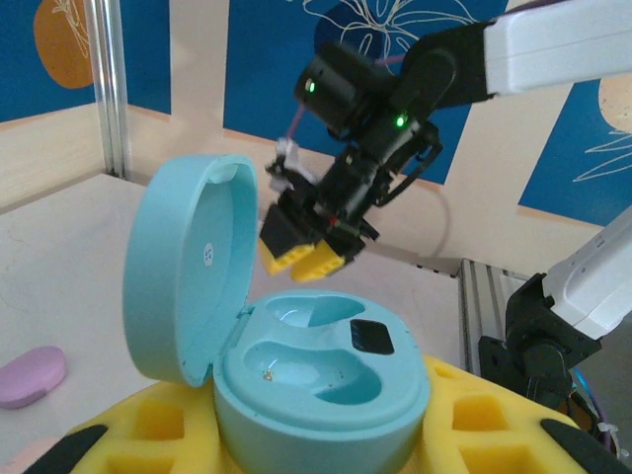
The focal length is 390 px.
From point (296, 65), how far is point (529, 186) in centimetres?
43.1

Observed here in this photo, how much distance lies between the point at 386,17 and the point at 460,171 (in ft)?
0.879

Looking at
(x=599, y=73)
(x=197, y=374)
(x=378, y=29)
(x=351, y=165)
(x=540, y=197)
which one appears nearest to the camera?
(x=197, y=374)

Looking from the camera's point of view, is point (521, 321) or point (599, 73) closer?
point (599, 73)

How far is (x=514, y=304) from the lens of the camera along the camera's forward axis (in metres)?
0.405

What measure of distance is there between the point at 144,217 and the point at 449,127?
63.7 centimetres

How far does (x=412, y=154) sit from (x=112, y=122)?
26.15 inches

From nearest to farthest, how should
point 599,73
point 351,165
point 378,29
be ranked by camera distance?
1. point 599,73
2. point 351,165
3. point 378,29

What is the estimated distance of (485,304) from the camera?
60.0 centimetres

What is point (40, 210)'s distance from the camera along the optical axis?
0.622 m

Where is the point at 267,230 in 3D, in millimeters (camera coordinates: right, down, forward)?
(-48, -4, 377)

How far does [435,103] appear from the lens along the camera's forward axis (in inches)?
11.98

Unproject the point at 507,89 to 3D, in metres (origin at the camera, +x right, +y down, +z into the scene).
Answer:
(0.144, -0.110, 0.291)

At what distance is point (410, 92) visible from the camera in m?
0.306

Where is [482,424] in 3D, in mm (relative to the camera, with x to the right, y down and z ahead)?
(30, 34, 70)

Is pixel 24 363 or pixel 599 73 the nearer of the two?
pixel 599 73

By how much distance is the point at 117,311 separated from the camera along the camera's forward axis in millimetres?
464

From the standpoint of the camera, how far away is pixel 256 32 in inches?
25.30

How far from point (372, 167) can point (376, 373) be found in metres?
0.298

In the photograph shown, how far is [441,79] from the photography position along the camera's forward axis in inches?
11.55

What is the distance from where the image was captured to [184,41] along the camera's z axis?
683 millimetres

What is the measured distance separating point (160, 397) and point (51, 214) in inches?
26.72

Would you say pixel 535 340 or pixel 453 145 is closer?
pixel 535 340
